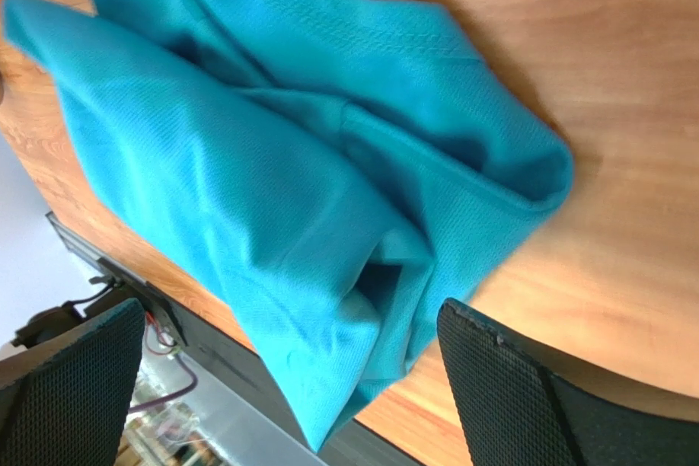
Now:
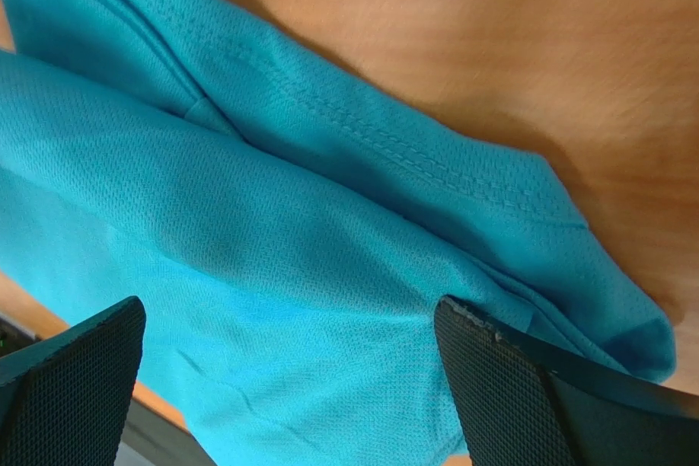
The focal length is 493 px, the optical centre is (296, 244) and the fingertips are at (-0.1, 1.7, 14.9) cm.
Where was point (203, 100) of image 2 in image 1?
[204, 19]
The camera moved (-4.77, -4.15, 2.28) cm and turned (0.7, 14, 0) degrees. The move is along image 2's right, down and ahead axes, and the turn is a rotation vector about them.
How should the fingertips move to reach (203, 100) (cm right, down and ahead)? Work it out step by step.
Match in image 1: (204, 19)
Lens distortion: small
With the camera's turn undone = (204, 19) rotated by (-0.7, -14, 0) degrees = (72, 8)
Disparity in x = 72 - 203 = -131 px
Pixels from centre = 72 - 296 = -224 px
Depth = (focal length * move right - pixels from centre * move ahead) / disparity = (493 * (-4.77) - (-224) * 2.28) / (-131) = (-2351.61 - (-510.72)) / (-131) = -1840.89 / (-131) = 14.1 cm
Right of the camera = (x - centre x) * depth / focal length = (203 - 296) * 14.1 / 493 = -2.7 cm
Down from the camera = (y - centre y) * depth / focal length = (100 - 244) * 14.1 / 493 = -4.1 cm
From the fingertips = (right, down, depth) - fingertips = (-2.7, -4.1, 14.1) - (-0.1, 1.7, 14.9) = (-2.6, -5.8, -0.8) cm
Between the fingers? no
